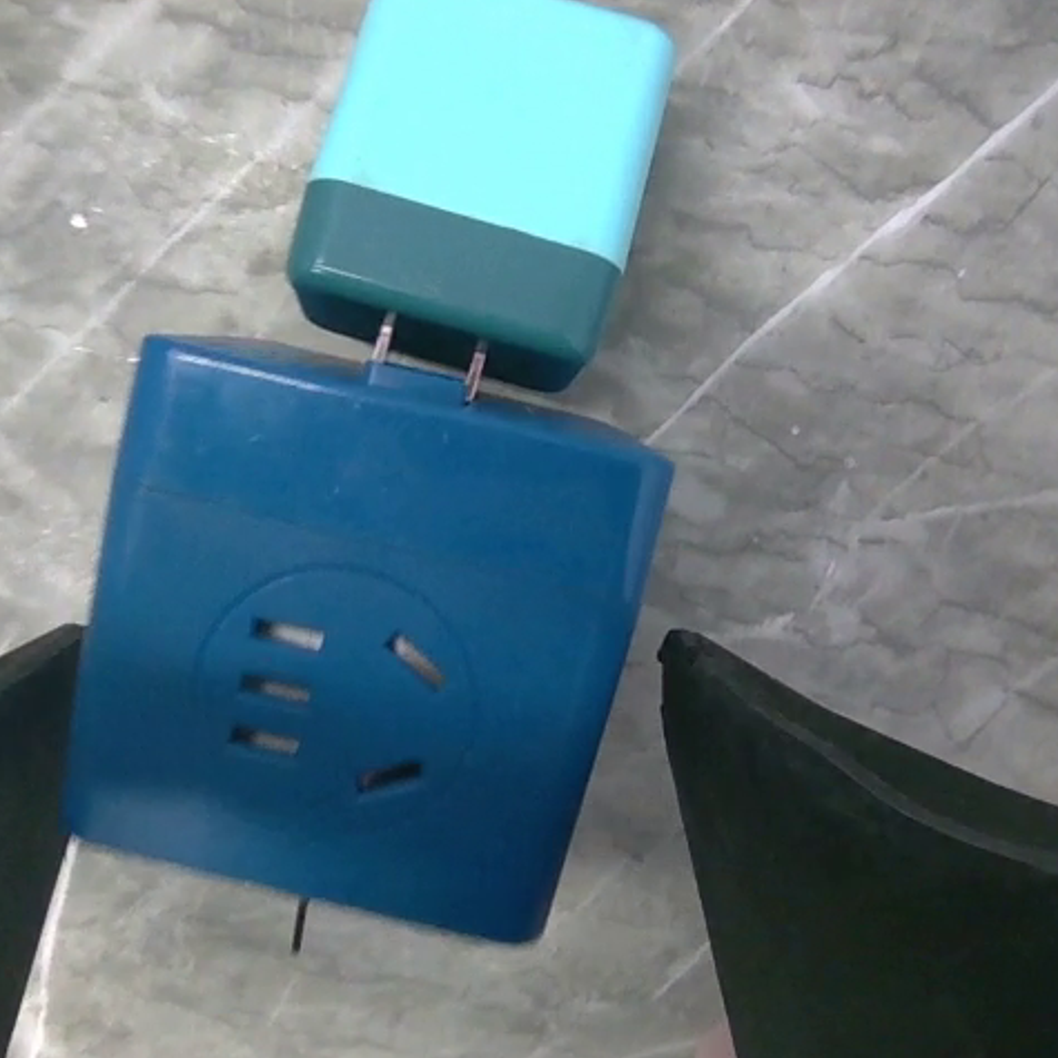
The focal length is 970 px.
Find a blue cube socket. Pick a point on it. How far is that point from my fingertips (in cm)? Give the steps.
Where the fingertips would meet: pixel (376, 649), depth ≈ 14.9 cm
Blue cube socket: pixel (379, 537), depth ≈ 10.2 cm
Forward = object depth - fingertip depth = 10.2 - 14.9 = -4.7 cm
Right of the fingertips ≈ 0.2 cm
Down from the fingertips ≈ -1.8 cm
Distance = √(forward² + right² + down²) = √((-4.7)² + 0.2² + (-1.8)²) = 5.0 cm
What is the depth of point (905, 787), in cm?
8.5
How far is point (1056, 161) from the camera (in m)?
0.145
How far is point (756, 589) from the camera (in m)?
0.161
